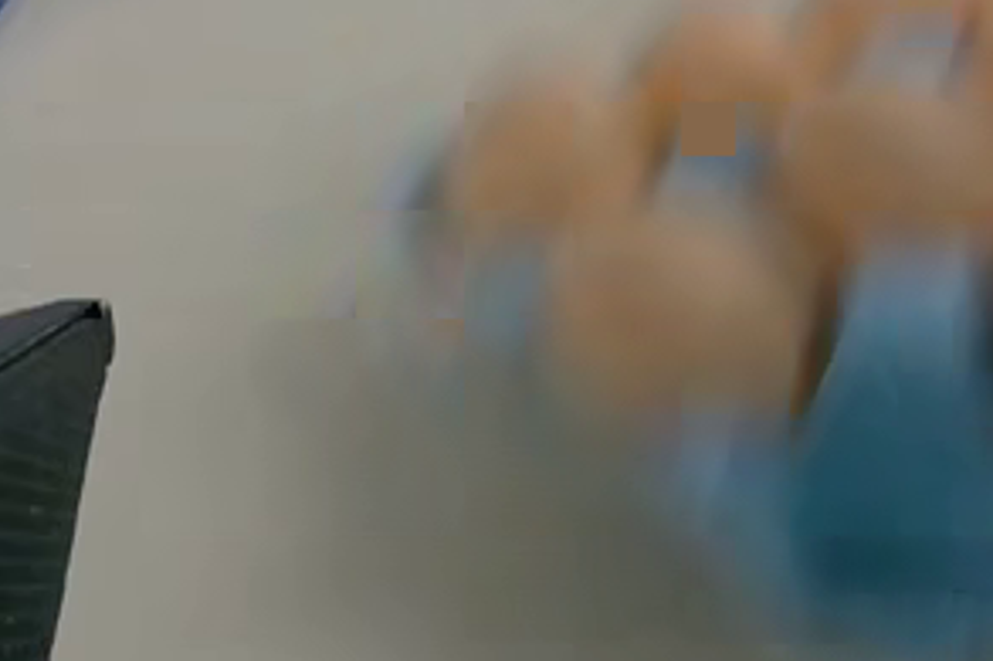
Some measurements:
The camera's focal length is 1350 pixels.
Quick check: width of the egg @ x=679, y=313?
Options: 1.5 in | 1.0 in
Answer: 1.5 in
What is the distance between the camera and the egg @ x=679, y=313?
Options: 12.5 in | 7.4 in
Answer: 7.4 in
